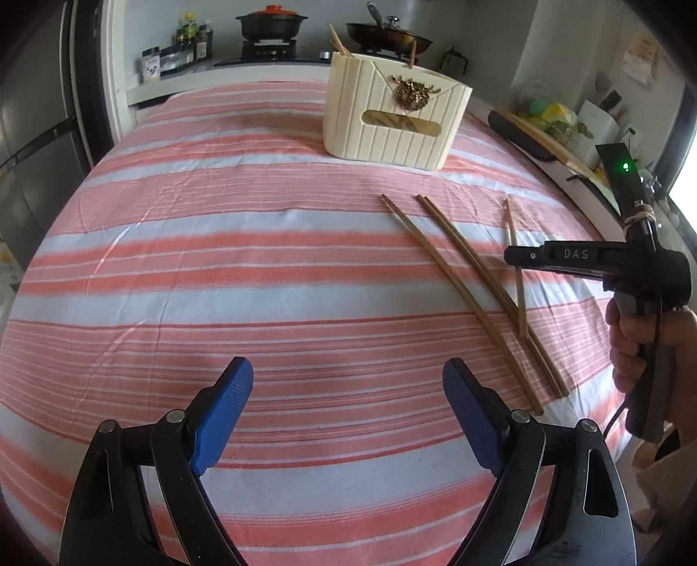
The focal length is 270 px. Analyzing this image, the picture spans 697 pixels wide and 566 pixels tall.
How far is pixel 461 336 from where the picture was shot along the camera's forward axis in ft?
0.55

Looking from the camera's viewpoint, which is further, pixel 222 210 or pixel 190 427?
pixel 222 210

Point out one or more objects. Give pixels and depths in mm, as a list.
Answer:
- striped cloth (218,270): 169 mm

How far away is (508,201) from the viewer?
12.07 inches

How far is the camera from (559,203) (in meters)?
0.37

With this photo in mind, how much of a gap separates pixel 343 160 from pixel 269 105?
253mm

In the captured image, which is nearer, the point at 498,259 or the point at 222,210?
the point at 222,210

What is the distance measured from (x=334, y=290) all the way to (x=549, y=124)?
3.284 ft

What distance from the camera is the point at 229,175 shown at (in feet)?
0.78

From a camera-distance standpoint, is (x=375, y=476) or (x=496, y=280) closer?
(x=375, y=476)

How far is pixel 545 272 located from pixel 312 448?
0.28 m

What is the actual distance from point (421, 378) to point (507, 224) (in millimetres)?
231

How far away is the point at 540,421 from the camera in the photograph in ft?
0.43

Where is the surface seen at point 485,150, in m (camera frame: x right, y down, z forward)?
(0.270, -0.267, 0.420)

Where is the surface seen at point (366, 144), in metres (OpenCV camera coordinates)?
(0.023, -0.163, 0.274)

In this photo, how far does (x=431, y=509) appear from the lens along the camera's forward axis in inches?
3.83

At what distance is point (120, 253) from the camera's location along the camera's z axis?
0.529 ft

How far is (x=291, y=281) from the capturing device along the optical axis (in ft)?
0.57
